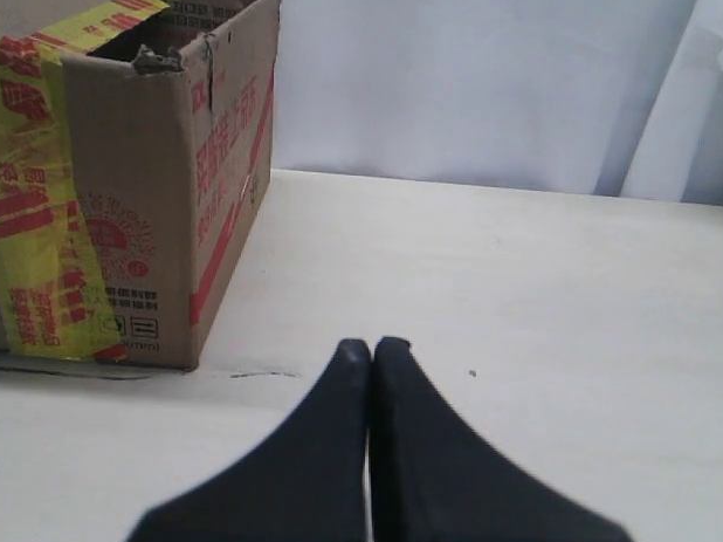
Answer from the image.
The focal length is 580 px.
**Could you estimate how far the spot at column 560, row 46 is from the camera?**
0.619 m or so.

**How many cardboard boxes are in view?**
Just one.

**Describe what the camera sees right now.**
An open cardboard box with red print and yellow tape stands at the left on a pale, flat surface. The rest of the surface is mostly bare, with a whitish backdrop behind it. Dark gripper fingers come in from the bottom edge.

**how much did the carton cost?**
Can't tell the carton's cost from a photo.

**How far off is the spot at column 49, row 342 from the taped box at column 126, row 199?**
I get 0.126 m.

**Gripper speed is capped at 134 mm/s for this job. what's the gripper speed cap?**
134 mm/s

